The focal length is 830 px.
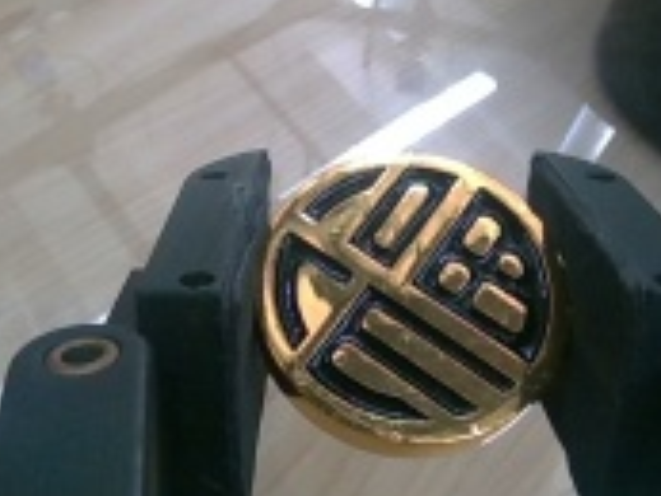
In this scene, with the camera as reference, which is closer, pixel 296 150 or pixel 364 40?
pixel 296 150

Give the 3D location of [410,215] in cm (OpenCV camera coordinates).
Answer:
(1.0, -0.4, 10.2)

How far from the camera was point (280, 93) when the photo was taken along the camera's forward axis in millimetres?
256

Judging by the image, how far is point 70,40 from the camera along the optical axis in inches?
10.39

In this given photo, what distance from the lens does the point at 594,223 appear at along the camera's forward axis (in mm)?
88

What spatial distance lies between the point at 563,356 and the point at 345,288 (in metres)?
0.025

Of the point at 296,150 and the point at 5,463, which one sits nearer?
the point at 5,463

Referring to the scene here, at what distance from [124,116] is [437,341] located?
182 millimetres

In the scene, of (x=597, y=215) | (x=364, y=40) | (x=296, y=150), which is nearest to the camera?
(x=597, y=215)

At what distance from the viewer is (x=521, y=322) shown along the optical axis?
0.092 meters

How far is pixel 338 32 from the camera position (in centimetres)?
26.9

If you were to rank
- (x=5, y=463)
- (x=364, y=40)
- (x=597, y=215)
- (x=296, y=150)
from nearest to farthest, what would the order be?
1. (x=5, y=463)
2. (x=597, y=215)
3. (x=296, y=150)
4. (x=364, y=40)

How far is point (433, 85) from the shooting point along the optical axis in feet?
0.848

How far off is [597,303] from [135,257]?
165 mm

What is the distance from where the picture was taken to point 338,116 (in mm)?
252

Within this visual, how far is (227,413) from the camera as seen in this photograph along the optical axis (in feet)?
0.252

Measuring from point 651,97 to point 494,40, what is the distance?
55 mm

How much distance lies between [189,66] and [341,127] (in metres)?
0.054

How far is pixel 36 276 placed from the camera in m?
0.224

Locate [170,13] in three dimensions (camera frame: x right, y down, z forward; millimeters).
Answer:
(-53, -78, 270)

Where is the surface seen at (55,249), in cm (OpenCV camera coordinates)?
(-7.6, 0.0, 22.8)

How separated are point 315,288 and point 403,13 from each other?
0.197 metres
